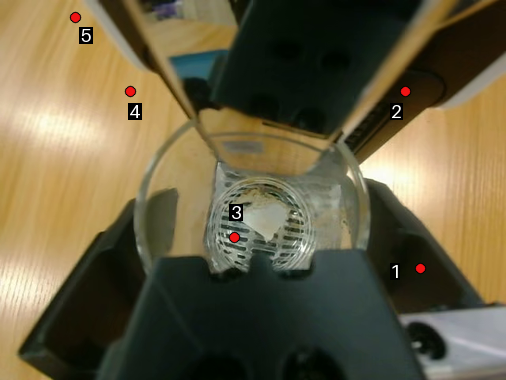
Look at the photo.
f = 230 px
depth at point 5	0.220 m
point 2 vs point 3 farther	Point 3
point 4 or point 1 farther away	Point 4
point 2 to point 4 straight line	0.216 m
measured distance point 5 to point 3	0.271 m
